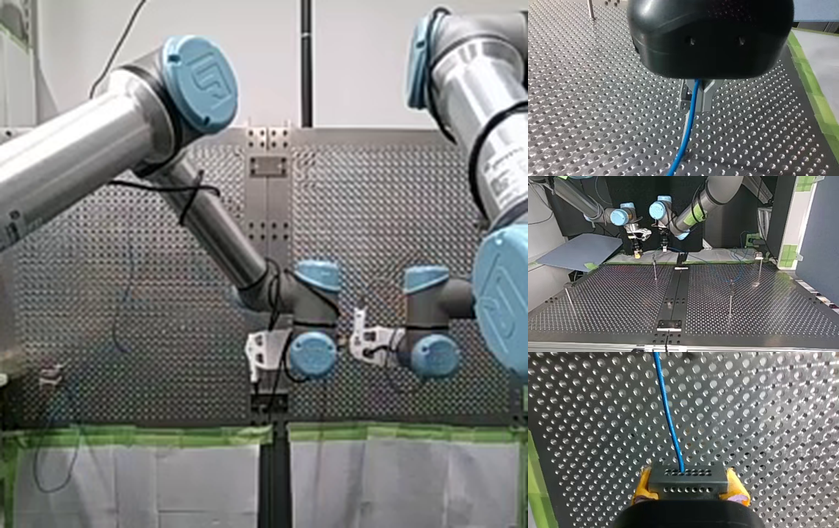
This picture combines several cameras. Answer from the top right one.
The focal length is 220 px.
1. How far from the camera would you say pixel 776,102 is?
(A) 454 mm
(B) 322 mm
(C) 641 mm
(A) 454 mm
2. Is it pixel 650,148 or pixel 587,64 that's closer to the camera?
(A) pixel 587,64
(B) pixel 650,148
(B) pixel 650,148
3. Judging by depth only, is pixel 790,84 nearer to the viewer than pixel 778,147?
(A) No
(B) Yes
(A) No
